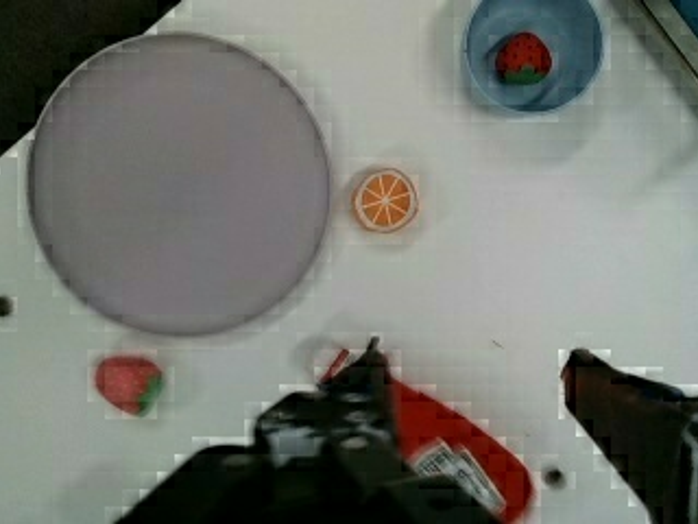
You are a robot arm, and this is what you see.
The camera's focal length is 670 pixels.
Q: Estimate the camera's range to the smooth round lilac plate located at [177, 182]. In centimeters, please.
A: Close to 56.8cm.
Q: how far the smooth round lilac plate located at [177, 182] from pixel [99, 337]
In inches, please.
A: About 6.0in.
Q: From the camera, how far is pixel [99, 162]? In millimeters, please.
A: About 562mm.
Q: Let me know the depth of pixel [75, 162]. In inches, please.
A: Maybe 22.0in.
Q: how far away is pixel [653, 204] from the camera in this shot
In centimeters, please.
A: Roughly 58.9cm.
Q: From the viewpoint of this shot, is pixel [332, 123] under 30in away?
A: Yep
